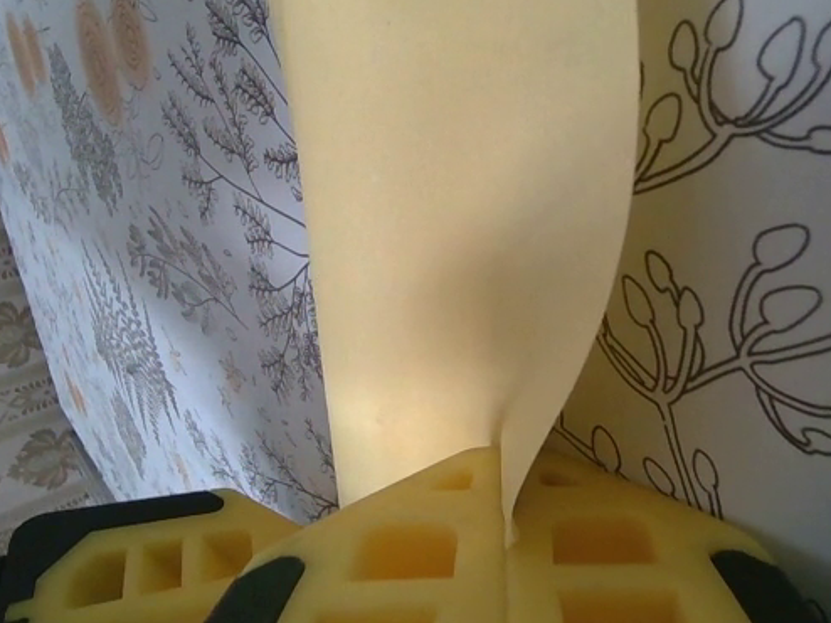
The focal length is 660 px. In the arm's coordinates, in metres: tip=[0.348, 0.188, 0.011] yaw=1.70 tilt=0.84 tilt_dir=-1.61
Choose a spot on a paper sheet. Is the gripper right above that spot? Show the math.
Paper sheet: at (453, 2)
Going straight down, the gripper lands at: (517, 472)
Offset right in the picture ≈ -0.002 m
Offset up in the picture ≈ 0.064 m
Picture right, in the arm's axes = (cos(yaw), sin(yaw)) = (cos(1.70), sin(1.70)) = (-0.129, 0.992)
Picture up, in the arm's axes = (-sin(yaw), cos(yaw)) = (-0.992, -0.129)
Move = offset right · picture right + offset up · picture up = -0.002 · (-0.129, 0.992) + 0.064 · (-0.992, -0.129) = (-0.063, -0.010) m
Goal = tip + move = (0.348, 0.188) + (-0.063, -0.010) = (0.285, 0.178) m
Distance to move = √((-0.063)² + (-0.010)²) = 0.064 m
Lined up (within 0.02 m)? 0.064 ≥ 0.02, so no
